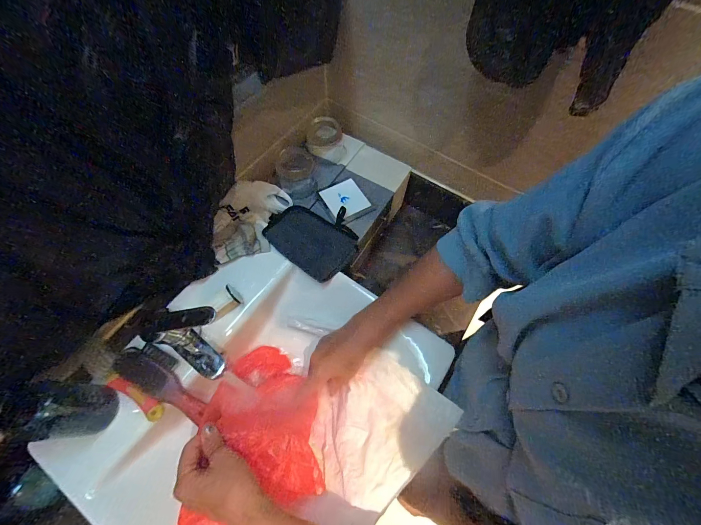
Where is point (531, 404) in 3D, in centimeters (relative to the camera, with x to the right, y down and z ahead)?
(14.0, 11.0, 23.2)

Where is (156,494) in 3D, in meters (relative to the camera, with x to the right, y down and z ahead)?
(-0.248, 0.298, 0.385)

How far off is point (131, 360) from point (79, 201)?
0.716 feet

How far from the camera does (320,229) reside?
0.519 m

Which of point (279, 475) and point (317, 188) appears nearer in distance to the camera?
point (279, 475)

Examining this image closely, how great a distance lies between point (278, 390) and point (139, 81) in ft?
1.501

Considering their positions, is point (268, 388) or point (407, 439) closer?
point (407, 439)

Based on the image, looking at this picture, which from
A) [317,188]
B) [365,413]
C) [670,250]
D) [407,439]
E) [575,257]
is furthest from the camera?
[317,188]

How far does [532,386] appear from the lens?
0.767ft

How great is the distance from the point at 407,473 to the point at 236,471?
0.662 feet

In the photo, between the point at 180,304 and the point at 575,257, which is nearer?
the point at 575,257

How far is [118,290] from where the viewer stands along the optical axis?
424 millimetres

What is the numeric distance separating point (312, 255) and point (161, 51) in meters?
0.332

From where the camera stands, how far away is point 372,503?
356 mm

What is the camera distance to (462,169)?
22.37 inches

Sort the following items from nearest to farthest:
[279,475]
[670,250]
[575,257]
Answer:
[670,250]
[575,257]
[279,475]

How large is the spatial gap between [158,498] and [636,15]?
28.45 inches

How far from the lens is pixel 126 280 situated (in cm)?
42.9

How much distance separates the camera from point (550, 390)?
0.711 ft

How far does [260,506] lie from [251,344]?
24.1 centimetres

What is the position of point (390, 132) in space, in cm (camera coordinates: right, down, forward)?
(8.0, -25.9, 59.7)

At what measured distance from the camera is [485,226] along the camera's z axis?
1.145 ft

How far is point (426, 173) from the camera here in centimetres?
61.0
